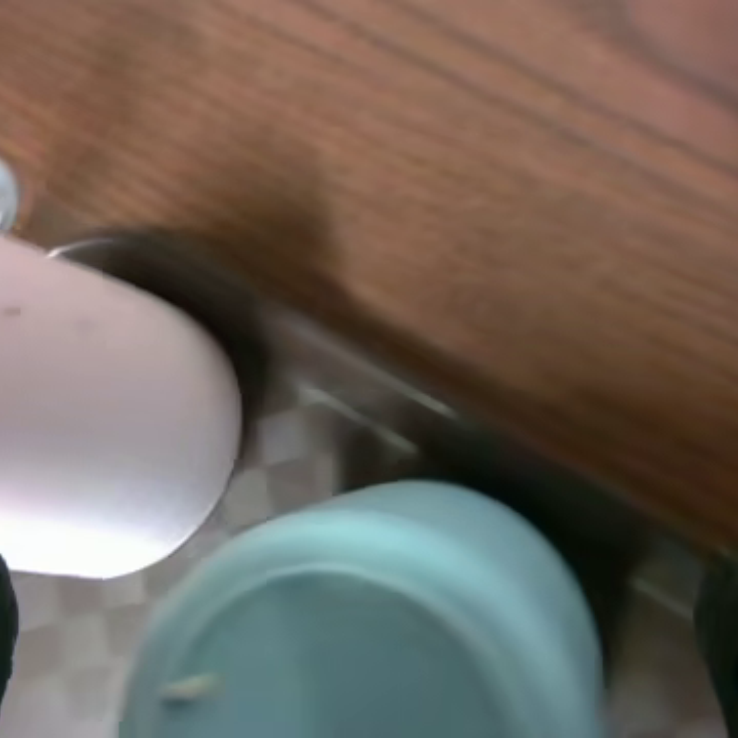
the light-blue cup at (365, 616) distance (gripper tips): 19 millimetres
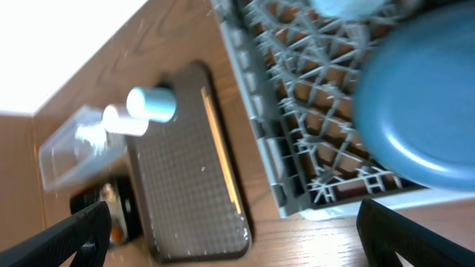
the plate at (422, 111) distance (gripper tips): 237 millimetres
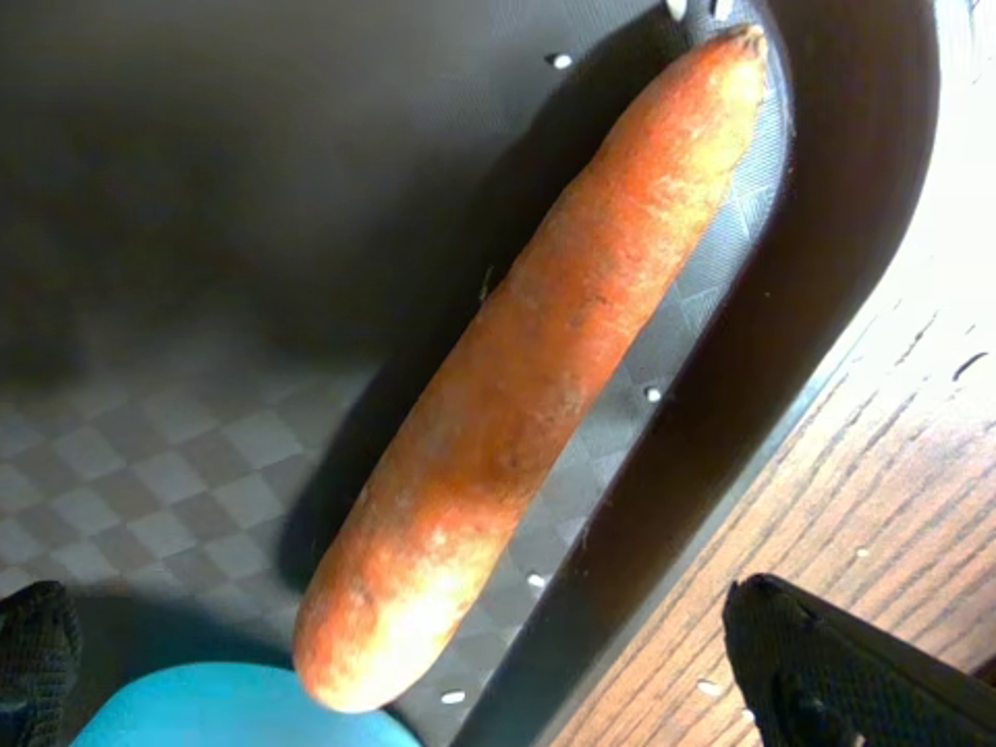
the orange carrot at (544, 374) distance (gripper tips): 40 millimetres
